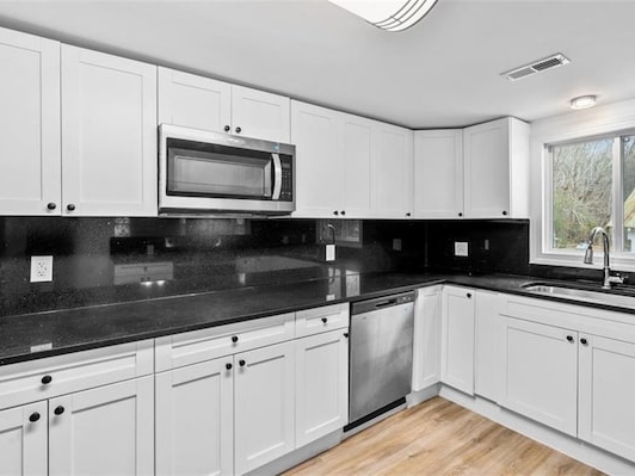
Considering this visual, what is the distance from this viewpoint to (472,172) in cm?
297

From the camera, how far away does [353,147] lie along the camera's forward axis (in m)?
2.72

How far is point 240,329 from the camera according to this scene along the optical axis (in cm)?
178

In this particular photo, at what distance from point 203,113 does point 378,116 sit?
1412 mm

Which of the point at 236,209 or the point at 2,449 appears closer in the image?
the point at 2,449

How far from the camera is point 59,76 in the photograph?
64.9 inches

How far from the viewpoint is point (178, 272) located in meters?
2.22

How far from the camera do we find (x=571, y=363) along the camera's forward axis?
6.80 ft

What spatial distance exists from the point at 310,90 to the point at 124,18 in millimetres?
1077

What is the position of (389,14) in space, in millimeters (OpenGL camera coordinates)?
(251, 772, -1232)

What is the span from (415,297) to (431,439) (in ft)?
3.03

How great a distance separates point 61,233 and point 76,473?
112 centimetres

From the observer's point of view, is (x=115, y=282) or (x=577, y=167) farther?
(x=577, y=167)

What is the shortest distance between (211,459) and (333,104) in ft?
7.40

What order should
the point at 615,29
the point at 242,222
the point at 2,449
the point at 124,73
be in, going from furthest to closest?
1. the point at 242,222
2. the point at 124,73
3. the point at 615,29
4. the point at 2,449

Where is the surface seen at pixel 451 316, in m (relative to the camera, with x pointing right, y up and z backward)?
(1.04, -0.61, -2.74)

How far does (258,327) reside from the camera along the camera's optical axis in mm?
1837

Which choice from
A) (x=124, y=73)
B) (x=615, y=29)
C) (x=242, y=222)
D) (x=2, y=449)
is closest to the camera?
(x=2, y=449)

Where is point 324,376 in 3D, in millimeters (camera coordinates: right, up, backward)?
(41, -817, -2113)

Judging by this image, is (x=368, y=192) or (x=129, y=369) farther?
(x=368, y=192)

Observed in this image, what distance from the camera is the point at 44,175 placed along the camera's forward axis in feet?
5.32

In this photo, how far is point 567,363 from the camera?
6.85 feet

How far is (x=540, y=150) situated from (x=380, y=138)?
1285 mm
